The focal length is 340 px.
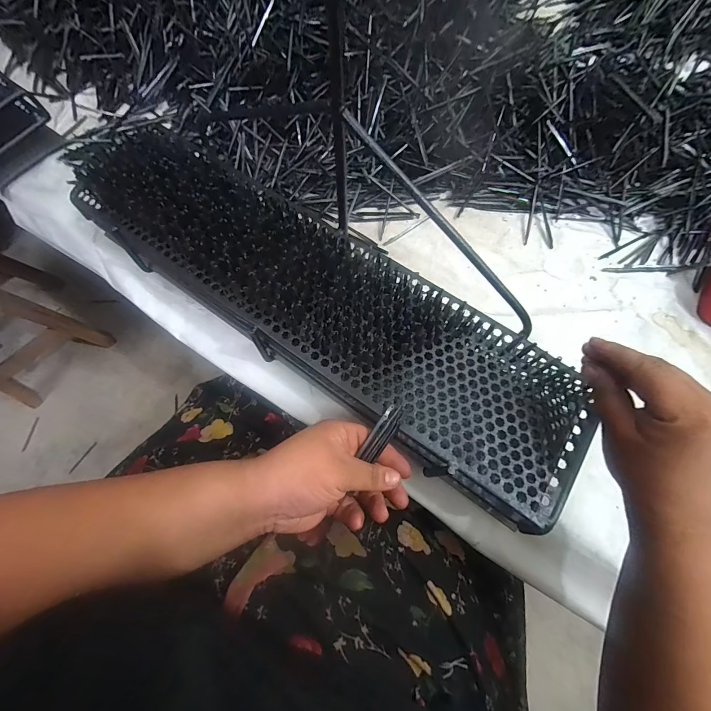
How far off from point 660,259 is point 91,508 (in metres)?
0.668

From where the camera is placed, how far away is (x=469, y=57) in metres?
0.443

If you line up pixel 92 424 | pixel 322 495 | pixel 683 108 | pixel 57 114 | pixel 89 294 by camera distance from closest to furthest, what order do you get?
pixel 322 495, pixel 683 108, pixel 57 114, pixel 92 424, pixel 89 294

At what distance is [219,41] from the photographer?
47.0 cm

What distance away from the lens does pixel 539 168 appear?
47.4 cm

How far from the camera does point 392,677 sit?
23.8 centimetres

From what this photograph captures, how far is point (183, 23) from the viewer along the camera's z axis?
19.50 inches

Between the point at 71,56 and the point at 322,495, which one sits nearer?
the point at 322,495

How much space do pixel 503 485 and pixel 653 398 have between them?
12.2 cm

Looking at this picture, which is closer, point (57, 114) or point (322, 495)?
point (322, 495)

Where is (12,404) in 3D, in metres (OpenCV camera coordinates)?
(-0.872, 0.125, 0.858)

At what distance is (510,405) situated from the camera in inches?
11.92

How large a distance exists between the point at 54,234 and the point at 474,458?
0.640 m

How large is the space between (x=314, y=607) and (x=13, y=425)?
103.7 cm

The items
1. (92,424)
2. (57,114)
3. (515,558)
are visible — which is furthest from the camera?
(92,424)

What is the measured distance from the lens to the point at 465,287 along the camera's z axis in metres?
0.436

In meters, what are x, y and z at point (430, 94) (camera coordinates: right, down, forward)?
(0.101, -0.354, 0.457)

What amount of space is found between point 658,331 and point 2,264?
4.816 ft

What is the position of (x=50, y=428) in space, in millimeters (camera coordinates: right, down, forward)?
(-774, 186, 856)

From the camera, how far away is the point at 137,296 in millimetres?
460

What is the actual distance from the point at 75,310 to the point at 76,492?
3.294 feet

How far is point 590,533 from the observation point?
13.41 inches

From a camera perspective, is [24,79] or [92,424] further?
[92,424]
